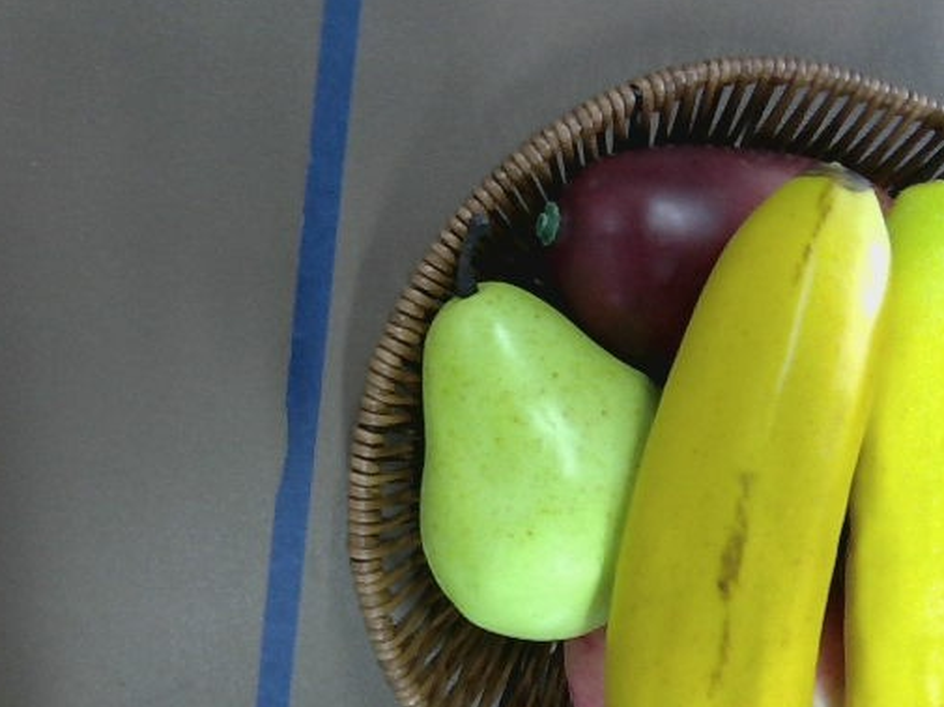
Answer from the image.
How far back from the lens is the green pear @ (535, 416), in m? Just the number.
0.199
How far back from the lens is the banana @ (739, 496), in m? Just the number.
0.172
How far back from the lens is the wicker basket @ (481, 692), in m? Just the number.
0.252
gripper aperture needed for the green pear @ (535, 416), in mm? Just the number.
50
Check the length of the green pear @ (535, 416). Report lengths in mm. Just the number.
79
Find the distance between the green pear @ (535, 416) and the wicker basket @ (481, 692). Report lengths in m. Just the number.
0.099
